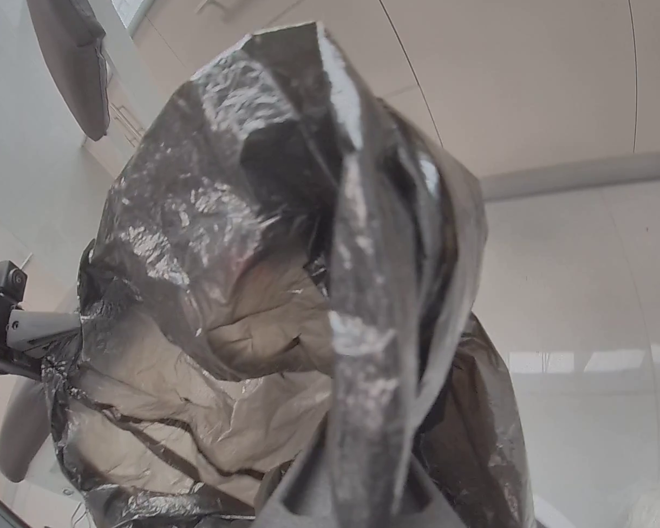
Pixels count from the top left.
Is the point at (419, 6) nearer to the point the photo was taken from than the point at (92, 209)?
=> yes
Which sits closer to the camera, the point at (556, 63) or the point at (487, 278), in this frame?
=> point at (556, 63)
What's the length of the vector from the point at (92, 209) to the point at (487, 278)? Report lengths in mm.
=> 1407
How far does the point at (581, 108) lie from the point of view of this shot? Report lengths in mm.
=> 330
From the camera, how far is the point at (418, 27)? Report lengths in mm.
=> 348
